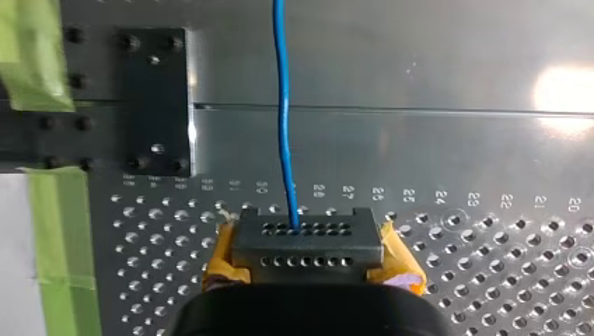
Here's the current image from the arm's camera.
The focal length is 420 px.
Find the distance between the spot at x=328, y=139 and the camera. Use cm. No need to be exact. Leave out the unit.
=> 28
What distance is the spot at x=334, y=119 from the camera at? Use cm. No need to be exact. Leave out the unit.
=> 27
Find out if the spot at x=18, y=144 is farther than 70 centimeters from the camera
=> No
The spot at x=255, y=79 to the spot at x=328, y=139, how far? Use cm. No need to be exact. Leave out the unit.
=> 6
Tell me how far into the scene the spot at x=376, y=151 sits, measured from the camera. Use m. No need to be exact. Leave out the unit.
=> 0.28
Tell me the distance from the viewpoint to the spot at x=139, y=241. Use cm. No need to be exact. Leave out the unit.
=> 32
